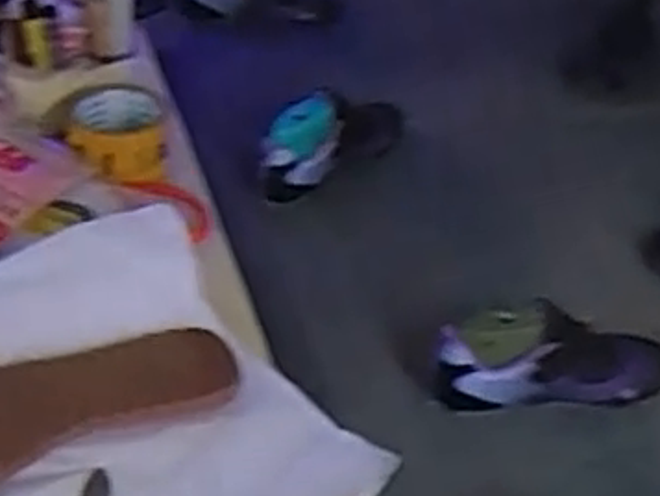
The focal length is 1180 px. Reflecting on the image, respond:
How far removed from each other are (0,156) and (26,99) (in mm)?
91

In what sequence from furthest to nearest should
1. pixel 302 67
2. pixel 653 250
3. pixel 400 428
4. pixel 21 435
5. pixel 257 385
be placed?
pixel 302 67, pixel 653 250, pixel 400 428, pixel 257 385, pixel 21 435

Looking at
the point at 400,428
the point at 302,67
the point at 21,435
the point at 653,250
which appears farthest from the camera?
the point at 302,67

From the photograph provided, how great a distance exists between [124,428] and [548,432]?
343 millimetres

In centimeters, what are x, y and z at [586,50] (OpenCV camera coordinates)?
(31.7, -24.4, 146.5)

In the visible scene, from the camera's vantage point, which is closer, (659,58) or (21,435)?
(21,435)

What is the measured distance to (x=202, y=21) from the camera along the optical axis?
1346 mm

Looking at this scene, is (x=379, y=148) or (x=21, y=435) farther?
(x=379, y=148)

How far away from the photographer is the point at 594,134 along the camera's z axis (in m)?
1.325

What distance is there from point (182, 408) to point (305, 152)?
0.388 m

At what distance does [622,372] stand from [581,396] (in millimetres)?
45

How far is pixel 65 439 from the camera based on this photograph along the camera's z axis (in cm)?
78.1

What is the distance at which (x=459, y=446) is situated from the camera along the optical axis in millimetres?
944

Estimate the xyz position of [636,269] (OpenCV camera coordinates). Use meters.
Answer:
(0.298, 0.020, 1.162)

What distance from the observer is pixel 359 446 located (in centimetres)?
81.5

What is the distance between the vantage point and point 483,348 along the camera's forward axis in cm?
92.8

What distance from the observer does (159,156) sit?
40.56 inches

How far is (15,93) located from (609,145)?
2.115ft

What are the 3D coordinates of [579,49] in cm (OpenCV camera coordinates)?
(31.1, -24.8, 147.8)

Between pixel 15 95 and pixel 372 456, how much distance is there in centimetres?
49.2

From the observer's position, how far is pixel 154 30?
1325mm

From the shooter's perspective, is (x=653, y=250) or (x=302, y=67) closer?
(x=653, y=250)

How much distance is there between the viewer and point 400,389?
965 millimetres
